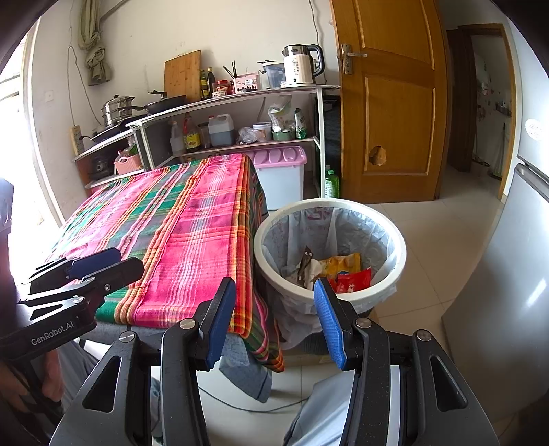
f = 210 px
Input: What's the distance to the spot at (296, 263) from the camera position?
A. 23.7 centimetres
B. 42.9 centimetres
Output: B.
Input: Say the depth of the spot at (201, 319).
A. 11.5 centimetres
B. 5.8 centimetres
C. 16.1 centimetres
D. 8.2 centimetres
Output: D.
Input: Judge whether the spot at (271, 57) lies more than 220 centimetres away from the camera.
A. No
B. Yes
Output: A.
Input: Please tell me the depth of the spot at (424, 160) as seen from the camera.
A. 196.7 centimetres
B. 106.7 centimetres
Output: B.
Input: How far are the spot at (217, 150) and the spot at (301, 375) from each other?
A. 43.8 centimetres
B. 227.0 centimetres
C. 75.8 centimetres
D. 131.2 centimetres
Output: D.
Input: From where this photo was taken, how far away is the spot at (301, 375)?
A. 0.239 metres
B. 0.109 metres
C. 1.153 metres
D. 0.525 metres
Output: D.
